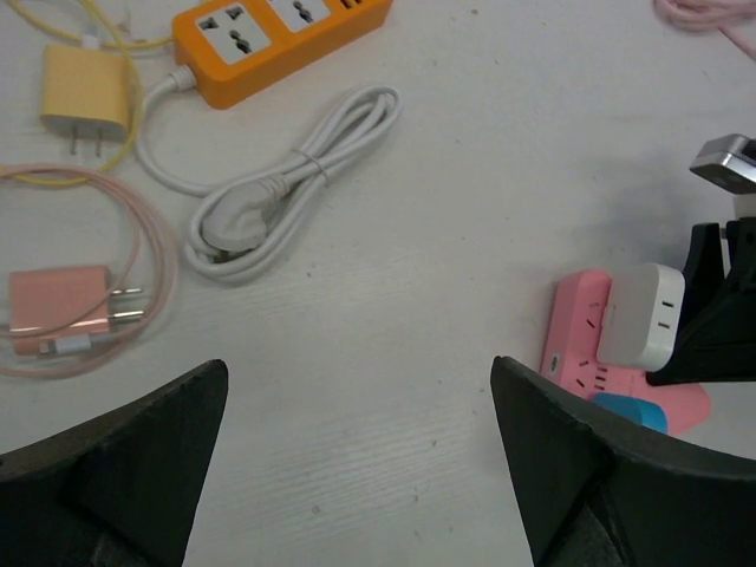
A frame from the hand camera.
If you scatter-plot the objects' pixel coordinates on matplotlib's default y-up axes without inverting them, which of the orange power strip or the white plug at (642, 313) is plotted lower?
the orange power strip
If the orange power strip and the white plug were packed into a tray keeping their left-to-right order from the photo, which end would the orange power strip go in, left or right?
left
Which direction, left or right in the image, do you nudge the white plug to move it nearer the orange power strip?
left
